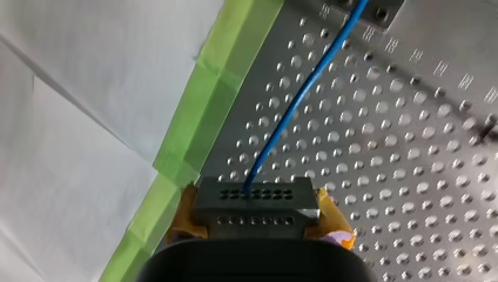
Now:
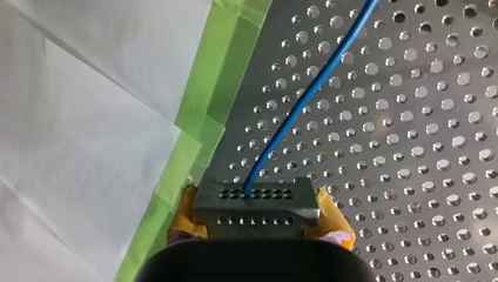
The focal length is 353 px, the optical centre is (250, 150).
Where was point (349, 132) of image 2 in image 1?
hidden
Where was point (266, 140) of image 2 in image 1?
hidden
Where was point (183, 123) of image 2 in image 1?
[161, 167]
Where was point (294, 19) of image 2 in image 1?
[266, 85]
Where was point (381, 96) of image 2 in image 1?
[339, 160]
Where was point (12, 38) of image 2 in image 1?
[1, 70]
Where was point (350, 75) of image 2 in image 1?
[313, 139]
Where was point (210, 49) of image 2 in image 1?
[191, 103]
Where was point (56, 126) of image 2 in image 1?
[38, 157]
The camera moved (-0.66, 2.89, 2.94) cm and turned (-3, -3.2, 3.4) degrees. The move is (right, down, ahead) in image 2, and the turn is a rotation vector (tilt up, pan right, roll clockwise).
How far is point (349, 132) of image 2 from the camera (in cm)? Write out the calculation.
In image 1: hidden, so can't triangulate
Depth ≈ 28.6 cm
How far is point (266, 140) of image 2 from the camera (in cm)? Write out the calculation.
In image 1: hidden, so can't triangulate
Depth ≈ 31.6 cm
